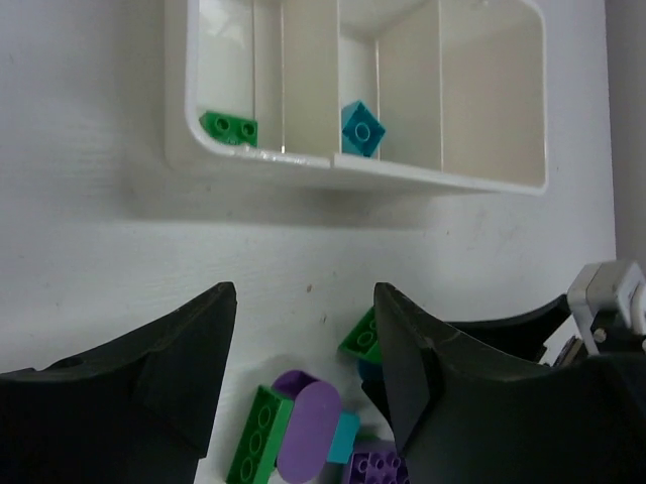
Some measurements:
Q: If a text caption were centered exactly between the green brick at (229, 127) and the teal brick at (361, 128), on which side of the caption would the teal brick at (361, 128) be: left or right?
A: Right
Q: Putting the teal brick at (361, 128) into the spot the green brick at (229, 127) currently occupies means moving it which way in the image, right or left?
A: Left
